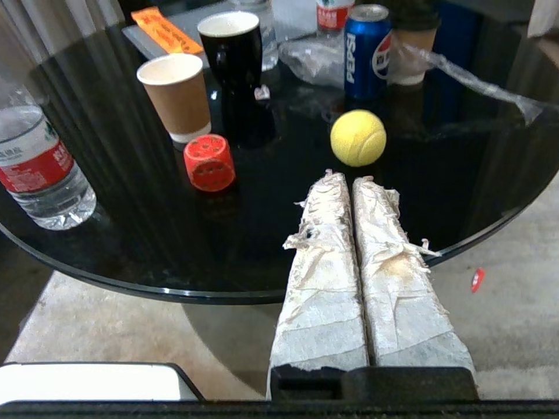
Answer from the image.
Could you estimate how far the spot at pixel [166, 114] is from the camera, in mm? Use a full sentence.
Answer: Along the camera's viewing axis, the spot at pixel [166, 114] is 501 mm out.
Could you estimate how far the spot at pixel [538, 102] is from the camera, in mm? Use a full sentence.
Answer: Along the camera's viewing axis, the spot at pixel [538, 102] is 501 mm out.
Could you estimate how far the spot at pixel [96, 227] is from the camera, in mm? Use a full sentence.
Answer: Along the camera's viewing axis, the spot at pixel [96, 227] is 435 mm out.
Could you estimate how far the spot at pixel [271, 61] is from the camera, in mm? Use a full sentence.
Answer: Along the camera's viewing axis, the spot at pixel [271, 61] is 655 mm out.
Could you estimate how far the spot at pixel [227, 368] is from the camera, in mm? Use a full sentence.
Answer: Along the camera's viewing axis, the spot at pixel [227, 368] is 744 mm out.
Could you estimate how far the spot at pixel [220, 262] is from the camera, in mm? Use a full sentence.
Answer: Along the camera's viewing axis, the spot at pixel [220, 262] is 379 mm out.
